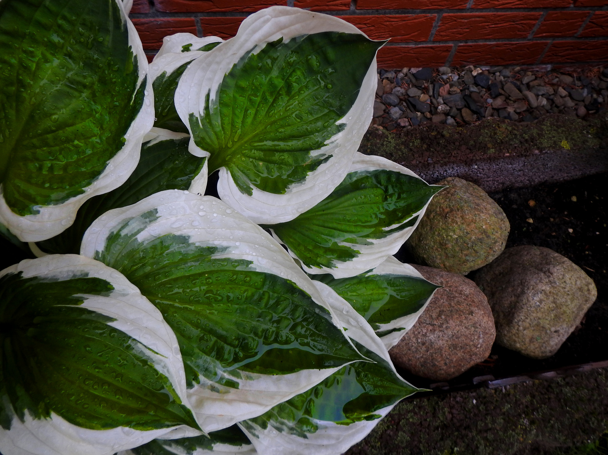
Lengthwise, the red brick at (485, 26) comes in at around 22.9 cm.
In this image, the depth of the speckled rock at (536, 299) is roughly 85.4 cm.
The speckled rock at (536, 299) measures 19.4 cm across.
